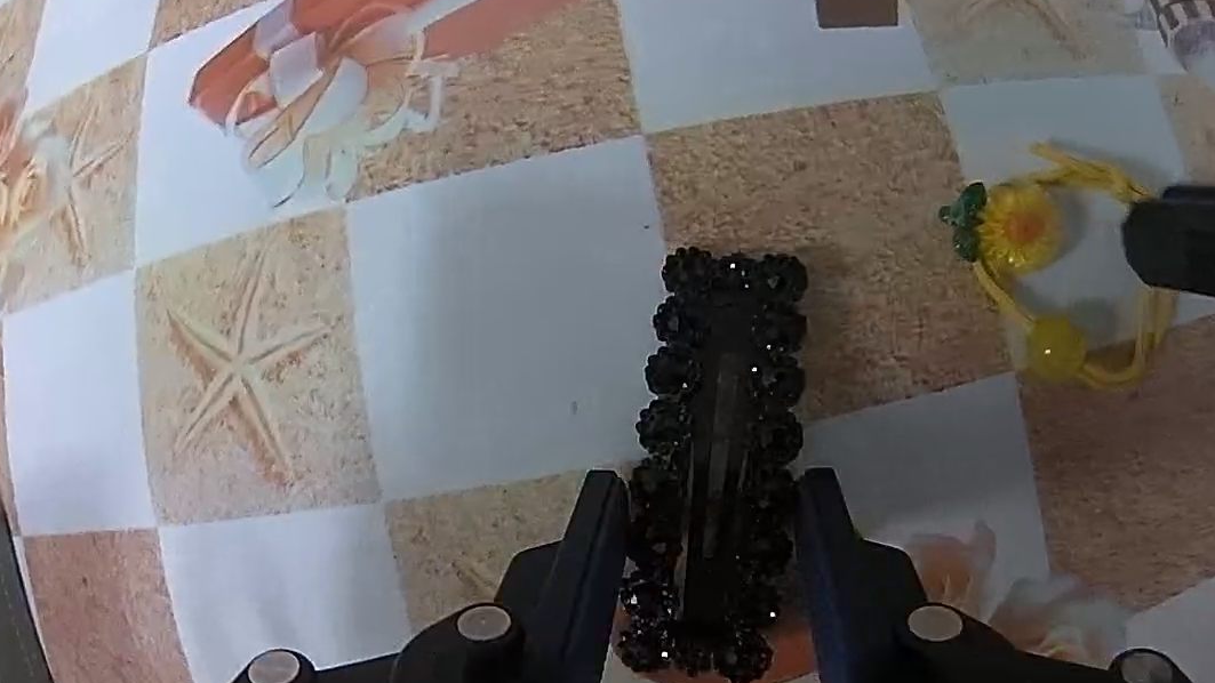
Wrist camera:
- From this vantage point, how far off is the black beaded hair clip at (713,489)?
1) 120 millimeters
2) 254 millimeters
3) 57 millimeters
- 1) 120 millimeters
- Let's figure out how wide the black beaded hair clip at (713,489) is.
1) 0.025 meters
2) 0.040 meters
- 1) 0.025 meters
